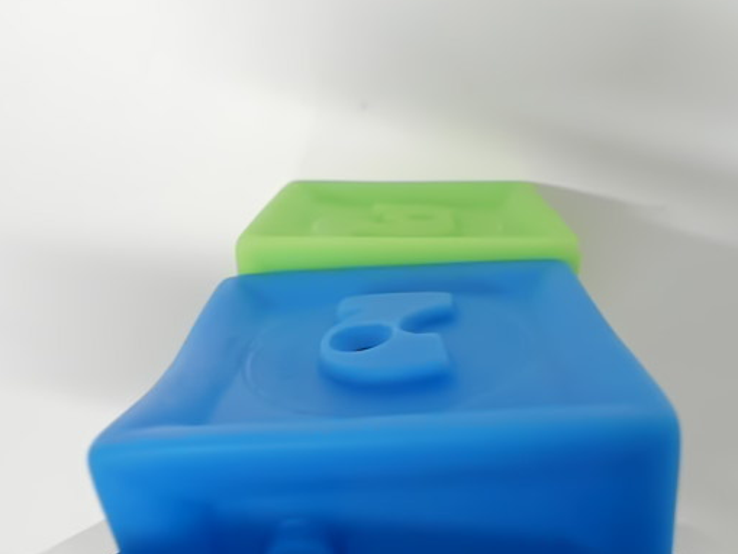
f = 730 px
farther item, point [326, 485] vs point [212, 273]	point [212, 273]
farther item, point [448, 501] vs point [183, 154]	point [183, 154]
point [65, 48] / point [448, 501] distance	14.0 centimeters
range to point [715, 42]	15.7 centimeters
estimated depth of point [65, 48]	16.7 centimeters
